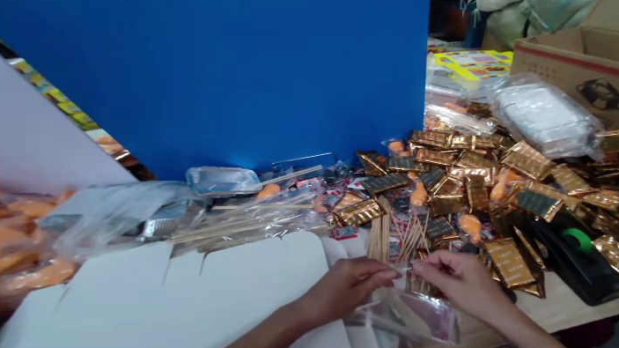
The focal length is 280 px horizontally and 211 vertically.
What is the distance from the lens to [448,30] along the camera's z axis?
1510 mm

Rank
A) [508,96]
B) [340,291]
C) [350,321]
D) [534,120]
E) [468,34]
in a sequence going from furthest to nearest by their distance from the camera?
[468,34]
[508,96]
[534,120]
[350,321]
[340,291]

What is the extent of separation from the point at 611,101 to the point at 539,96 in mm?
154

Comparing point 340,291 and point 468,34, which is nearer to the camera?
point 340,291

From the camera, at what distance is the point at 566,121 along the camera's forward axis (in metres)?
0.44

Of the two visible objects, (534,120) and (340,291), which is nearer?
(340,291)

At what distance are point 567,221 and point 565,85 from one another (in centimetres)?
49.5

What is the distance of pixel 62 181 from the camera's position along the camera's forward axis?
74.7 centimetres

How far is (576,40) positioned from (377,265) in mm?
1041

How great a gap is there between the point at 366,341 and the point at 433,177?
36.7 centimetres

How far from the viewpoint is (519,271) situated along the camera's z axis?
14.86 inches

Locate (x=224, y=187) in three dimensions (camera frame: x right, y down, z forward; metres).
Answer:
(-0.178, 0.037, 0.699)

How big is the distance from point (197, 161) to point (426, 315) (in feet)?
1.87

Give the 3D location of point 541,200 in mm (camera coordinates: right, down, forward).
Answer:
(395, 65, 399)

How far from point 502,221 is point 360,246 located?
0.26 metres

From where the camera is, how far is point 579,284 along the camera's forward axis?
0.34 metres

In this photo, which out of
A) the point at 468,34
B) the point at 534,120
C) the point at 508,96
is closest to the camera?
the point at 534,120

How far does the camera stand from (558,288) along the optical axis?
0.36m

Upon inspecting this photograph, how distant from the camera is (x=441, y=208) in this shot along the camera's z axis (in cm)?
49.2

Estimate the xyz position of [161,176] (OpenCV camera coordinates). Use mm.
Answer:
(-293, 2, 684)

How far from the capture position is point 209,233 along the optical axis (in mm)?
559

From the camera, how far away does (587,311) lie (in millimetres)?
333

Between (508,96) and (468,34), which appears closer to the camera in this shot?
(508,96)
